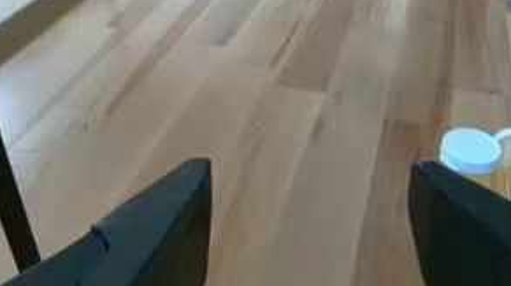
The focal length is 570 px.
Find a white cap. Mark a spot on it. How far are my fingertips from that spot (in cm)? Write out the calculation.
Where the fingertips would meet: at (321, 188), depth ≈ 11.0 cm
White cap: at (469, 146), depth ≈ 25.7 cm
Ahead = object depth − fingertip depth = 25.7 − 11.0 = 14.7 cm
Right of the fingertips ≈ 8.1 cm
Down from the fingertips ≈ 0.7 cm
Straight-line distance = √(ahead² + right² + down²) = √(14.7² + 8.1² + 0.7²) = 16.8 cm
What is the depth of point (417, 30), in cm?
48.3
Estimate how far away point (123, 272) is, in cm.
6.3
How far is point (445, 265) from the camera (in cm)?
9.0
